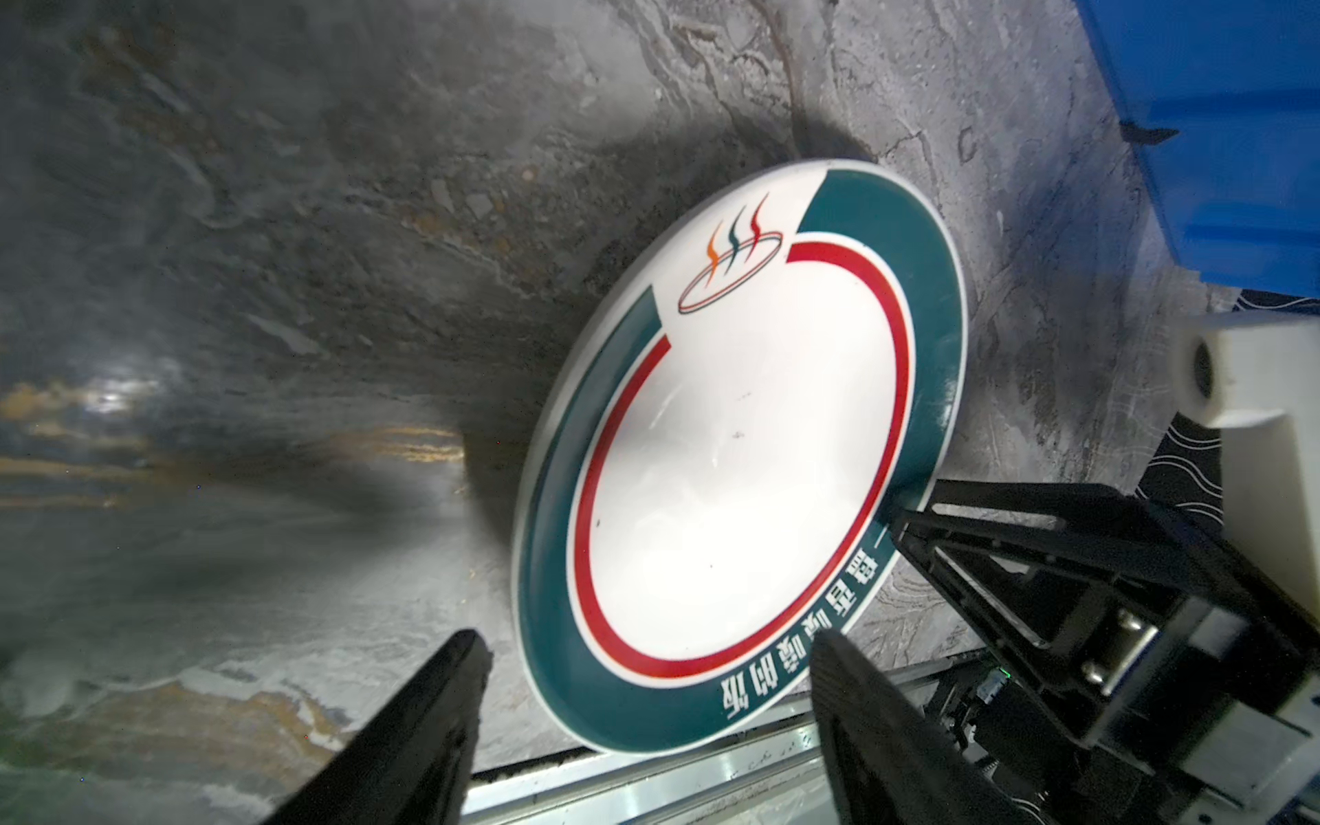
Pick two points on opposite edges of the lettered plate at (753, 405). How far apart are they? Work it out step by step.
Real span ~ 16.4 cm
Opposite edges: (586, 742), (880, 168)
Apparent span = sqrt((880 - 586)**2 + (742 - 168)**2) = 645 px
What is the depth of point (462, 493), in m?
0.12
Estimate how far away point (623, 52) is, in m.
0.10
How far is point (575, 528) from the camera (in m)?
0.11
